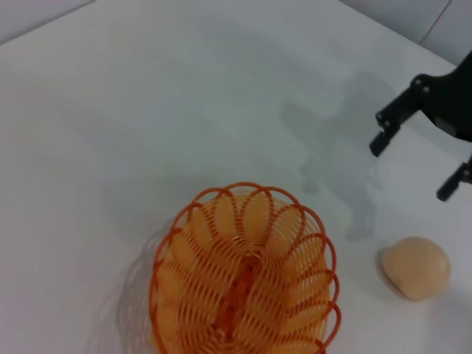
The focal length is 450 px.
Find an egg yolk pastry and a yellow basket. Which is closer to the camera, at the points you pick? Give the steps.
Egg yolk pastry: at (417, 268), depth ≈ 39.3 cm
Yellow basket: at (243, 280), depth ≈ 34.7 cm
Comparison: 34.7 < 39.3
Answer: yellow basket
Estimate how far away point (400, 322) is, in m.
0.395
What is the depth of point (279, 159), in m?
0.481
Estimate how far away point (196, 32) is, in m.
0.590
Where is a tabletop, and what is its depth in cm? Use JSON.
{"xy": [148, 88], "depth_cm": 48.6}
